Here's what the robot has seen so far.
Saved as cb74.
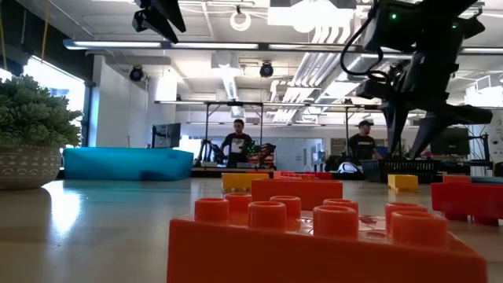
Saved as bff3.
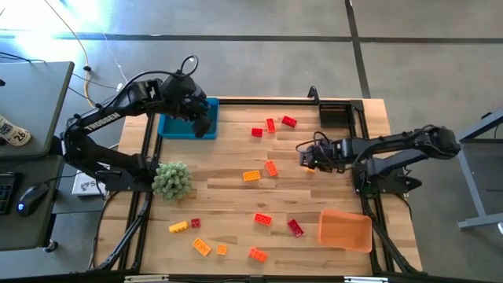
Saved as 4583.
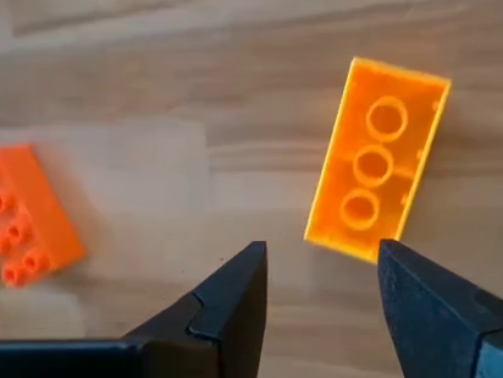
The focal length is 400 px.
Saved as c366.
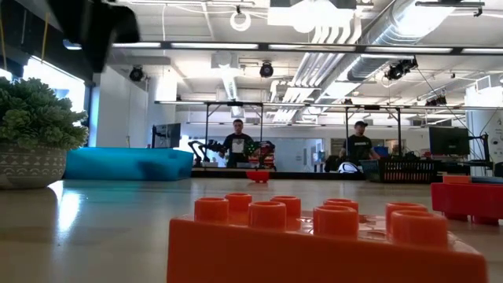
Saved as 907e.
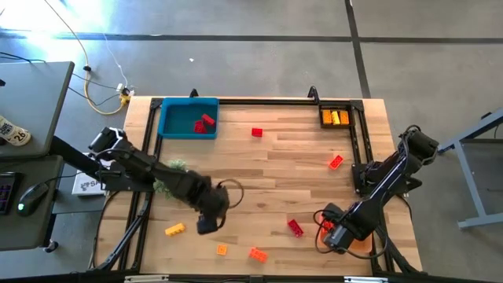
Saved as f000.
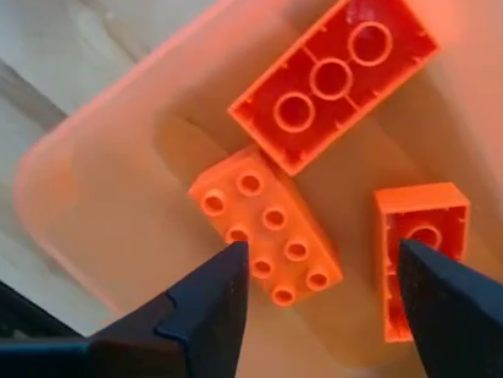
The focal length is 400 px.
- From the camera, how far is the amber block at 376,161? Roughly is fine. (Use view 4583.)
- about 13 cm
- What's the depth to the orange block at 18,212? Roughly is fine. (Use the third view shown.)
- about 20 cm
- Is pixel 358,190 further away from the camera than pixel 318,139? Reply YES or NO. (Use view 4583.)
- NO
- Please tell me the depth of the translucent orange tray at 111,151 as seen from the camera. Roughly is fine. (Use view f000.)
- about 17 cm
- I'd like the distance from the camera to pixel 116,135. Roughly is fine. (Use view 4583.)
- about 19 cm
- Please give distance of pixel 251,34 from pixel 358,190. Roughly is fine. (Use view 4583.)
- about 8 cm
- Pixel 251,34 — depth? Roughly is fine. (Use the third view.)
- about 16 cm
